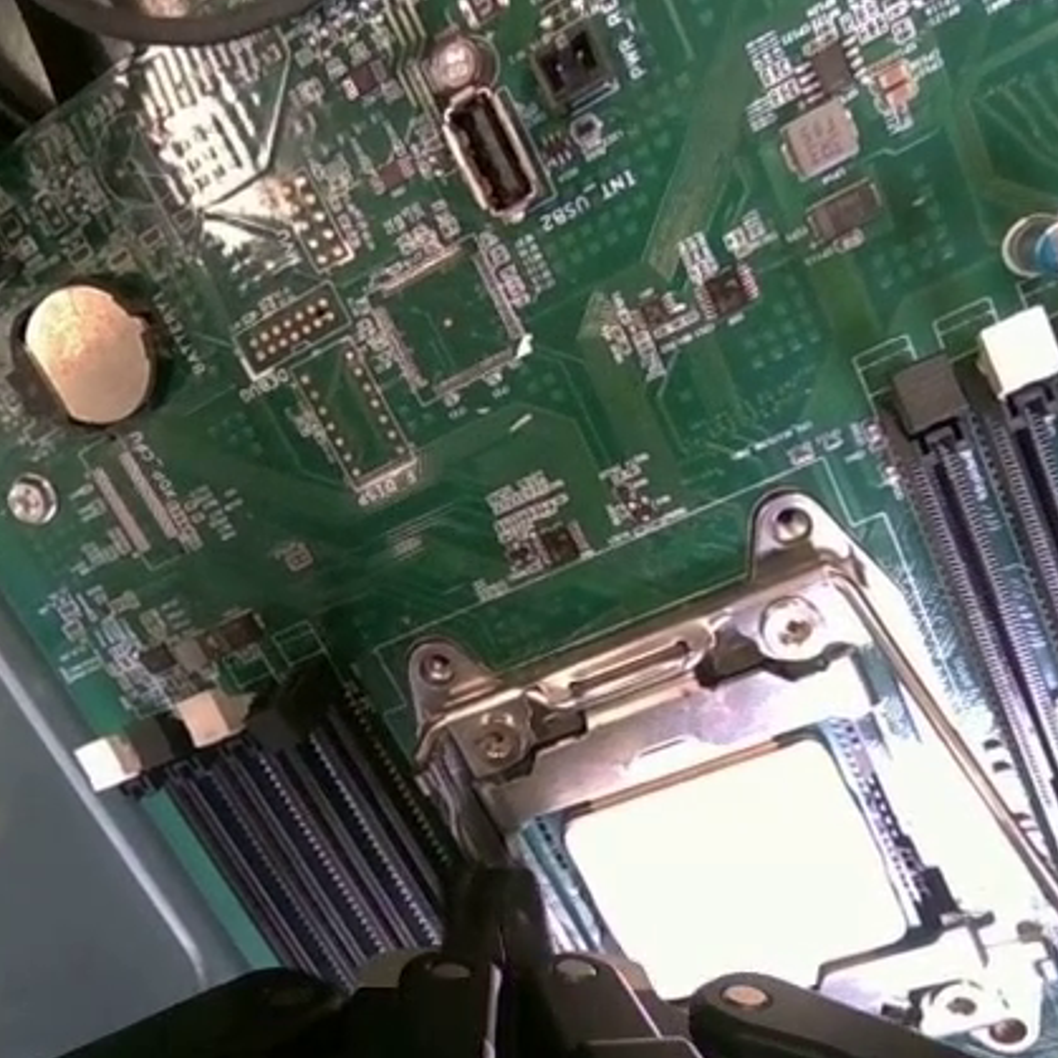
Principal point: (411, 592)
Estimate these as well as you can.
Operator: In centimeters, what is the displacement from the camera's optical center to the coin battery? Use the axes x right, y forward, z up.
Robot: (-4.7, 14.4, 3.4)
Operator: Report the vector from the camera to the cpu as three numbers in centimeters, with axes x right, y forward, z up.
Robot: (5.2, 15.0, -4.0)
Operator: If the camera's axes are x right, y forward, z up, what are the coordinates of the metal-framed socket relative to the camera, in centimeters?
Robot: (3.0, 14.8, -1.7)
